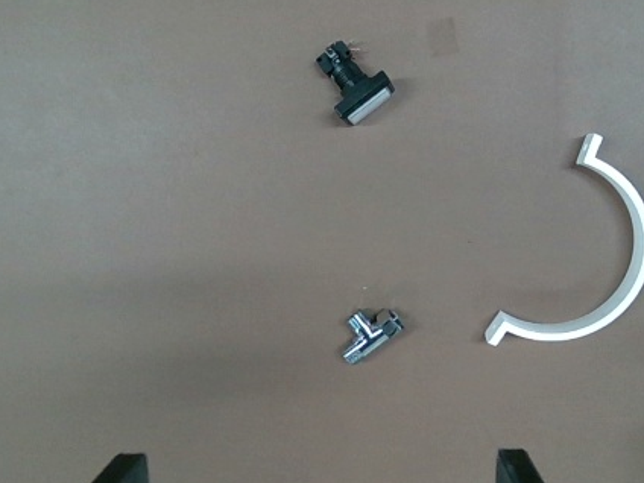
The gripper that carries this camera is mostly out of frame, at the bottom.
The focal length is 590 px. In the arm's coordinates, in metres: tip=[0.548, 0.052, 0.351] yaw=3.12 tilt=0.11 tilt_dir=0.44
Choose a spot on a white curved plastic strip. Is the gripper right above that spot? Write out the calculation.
White curved plastic strip: pixel (505, 325)
Spot straight below the gripper: (391, 257)
Error right in the picture: about 0.095 m
Error up in the picture: about -0.056 m
Picture right, in the arm's axes = (cos(yaw), sin(yaw)) = (cos(3.12), sin(3.12)) = (-1.000, 0.022)
Picture up, in the arm's axes = (-sin(yaw), cos(yaw)) = (-0.022, -1.000)
Move = error right * picture right + error up * picture up = 0.095 * (-1.000, 0.022) + (-0.056) * (-0.022, -1.000) = (-0.094, 0.058) m
Target = tip + move = (0.548, 0.052) + (-0.094, 0.058) = (0.454, 0.110) m
Distance to move = sqrt((-0.094)^2 + 0.058^2) = 0.110 m
Lined up (within 0.02 m)? 0.110 >= 0.02, so no
